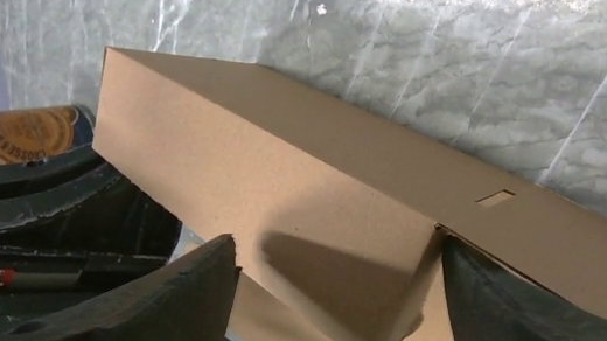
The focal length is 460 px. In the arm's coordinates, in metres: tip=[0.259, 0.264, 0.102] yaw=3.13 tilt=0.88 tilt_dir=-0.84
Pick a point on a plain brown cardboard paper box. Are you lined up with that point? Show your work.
Plain brown cardboard paper box: pixel (339, 201)
Where the gripper would land, going straight down: (337, 247)
Offset right in the image ≈ 0.004 m
Offset up in the image ≈ 0.018 m
Image right, in the arm's axes = (cos(yaw), sin(yaw)) = (cos(3.13), sin(3.13)) = (-1.000, 0.012)
Image up, in the arm's axes = (-sin(yaw), cos(yaw)) = (-0.012, -1.000)
Move = offset right * image right + offset up * image up = 0.004 * (-1.000, 0.012) + 0.018 * (-0.012, -1.000) = (-0.004, -0.018) m
Goal = tip + move = (0.259, 0.264) + (-0.004, -0.018) = (0.255, 0.246) m
Distance to move = sqrt((-0.004)^2 + (-0.018)^2) = 0.018 m
Lined up (within 0.02 m)? 0.018 < 0.02, so yes
